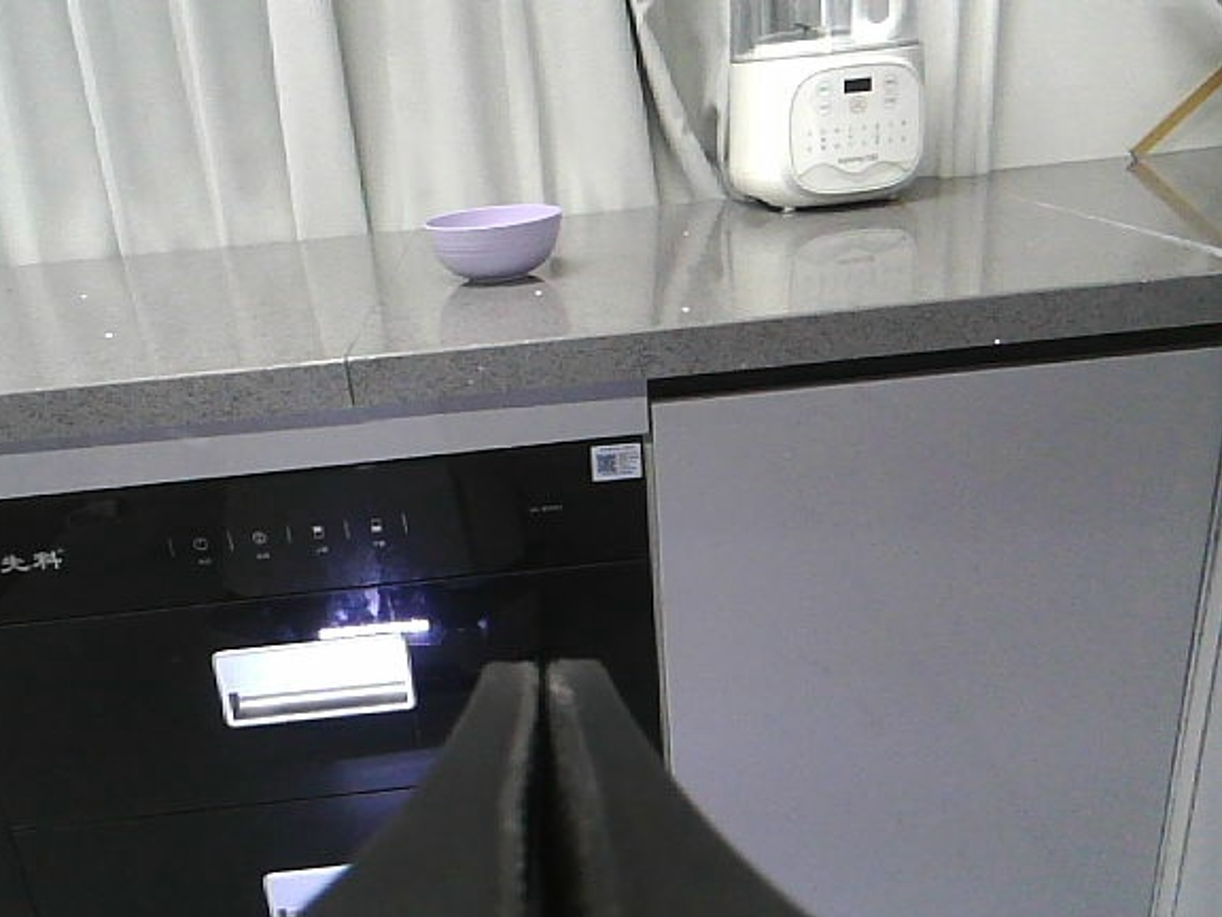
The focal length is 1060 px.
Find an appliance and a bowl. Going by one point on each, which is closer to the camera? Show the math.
Appliance: pixel (826, 73), depth ≈ 113.1 cm
Bowl: pixel (495, 243), depth ≈ 95.8 cm
Depths: 95.8 < 113.1
Closer to the camera: bowl
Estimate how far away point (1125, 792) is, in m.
0.980
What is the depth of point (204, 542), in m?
0.860
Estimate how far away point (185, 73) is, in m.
1.321
